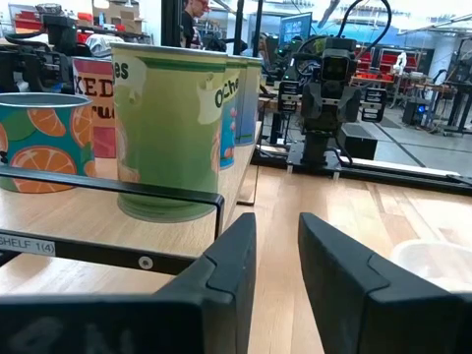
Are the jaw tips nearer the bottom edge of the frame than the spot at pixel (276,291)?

No

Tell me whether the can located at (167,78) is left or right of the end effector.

Left

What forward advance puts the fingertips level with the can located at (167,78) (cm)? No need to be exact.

Around 8 cm

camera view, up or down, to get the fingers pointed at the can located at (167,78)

Up

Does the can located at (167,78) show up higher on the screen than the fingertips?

Yes

